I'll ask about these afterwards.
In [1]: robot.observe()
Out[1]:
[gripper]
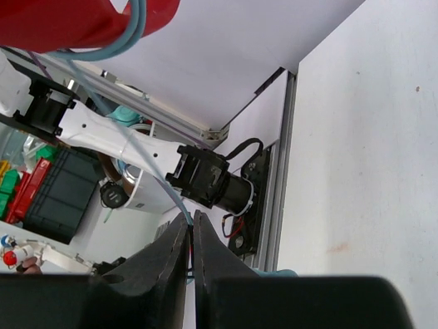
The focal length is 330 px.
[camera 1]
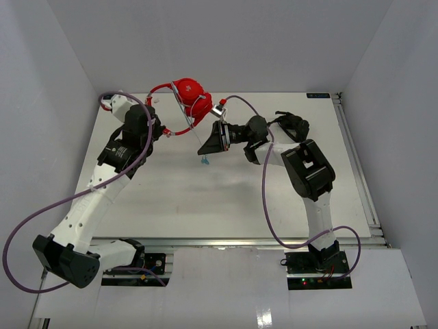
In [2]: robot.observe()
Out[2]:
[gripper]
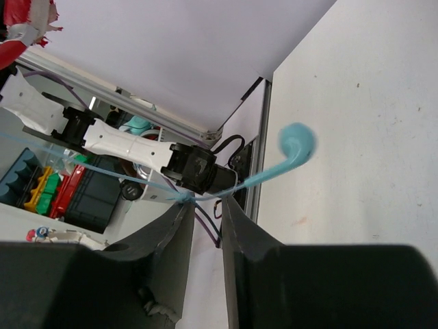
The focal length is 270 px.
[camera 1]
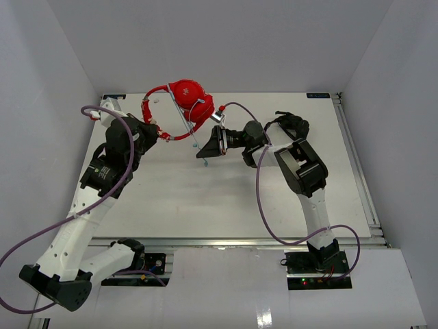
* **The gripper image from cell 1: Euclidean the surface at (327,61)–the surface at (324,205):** 28 cm
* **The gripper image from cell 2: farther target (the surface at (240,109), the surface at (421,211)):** the surface at (240,109)
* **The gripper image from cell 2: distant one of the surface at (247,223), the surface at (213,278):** the surface at (213,278)
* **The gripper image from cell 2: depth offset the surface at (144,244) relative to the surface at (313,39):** -44 cm
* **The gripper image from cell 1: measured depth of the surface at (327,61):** 56 cm
